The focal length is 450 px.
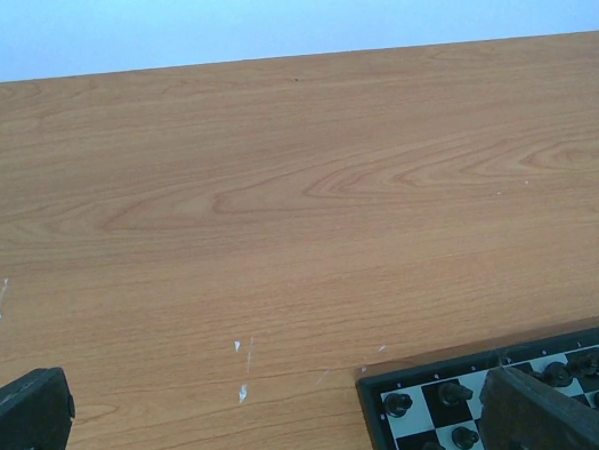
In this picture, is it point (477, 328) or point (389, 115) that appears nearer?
point (477, 328)

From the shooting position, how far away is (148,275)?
0.393 m

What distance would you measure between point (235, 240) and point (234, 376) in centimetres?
12.5

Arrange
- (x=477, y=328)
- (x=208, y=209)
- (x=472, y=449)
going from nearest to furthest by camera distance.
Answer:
(x=472, y=449) < (x=477, y=328) < (x=208, y=209)

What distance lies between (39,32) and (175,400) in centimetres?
39.7

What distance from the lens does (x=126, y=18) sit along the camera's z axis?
18.09 inches

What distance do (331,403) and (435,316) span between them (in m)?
0.120

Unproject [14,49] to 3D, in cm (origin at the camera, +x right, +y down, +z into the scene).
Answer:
(-30.7, -18.9, 46.2)

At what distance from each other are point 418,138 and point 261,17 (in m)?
0.218

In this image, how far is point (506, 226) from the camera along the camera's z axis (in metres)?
0.451

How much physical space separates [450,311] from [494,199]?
13.8 centimetres

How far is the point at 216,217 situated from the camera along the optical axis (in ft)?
1.405

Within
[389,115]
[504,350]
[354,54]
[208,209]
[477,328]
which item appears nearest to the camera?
[504,350]

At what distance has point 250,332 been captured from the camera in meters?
0.375

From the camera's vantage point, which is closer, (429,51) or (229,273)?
(229,273)

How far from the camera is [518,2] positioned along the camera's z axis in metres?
0.549

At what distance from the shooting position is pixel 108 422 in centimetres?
33.1

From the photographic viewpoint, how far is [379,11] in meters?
0.519

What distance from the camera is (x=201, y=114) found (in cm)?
49.1

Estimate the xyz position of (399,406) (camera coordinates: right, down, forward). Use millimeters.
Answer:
(75, 136, 337)

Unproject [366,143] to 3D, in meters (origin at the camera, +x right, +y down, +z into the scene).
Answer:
(0.072, -0.088, 0.489)

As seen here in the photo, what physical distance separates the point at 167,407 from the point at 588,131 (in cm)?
52.9

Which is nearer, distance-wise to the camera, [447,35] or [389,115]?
[389,115]
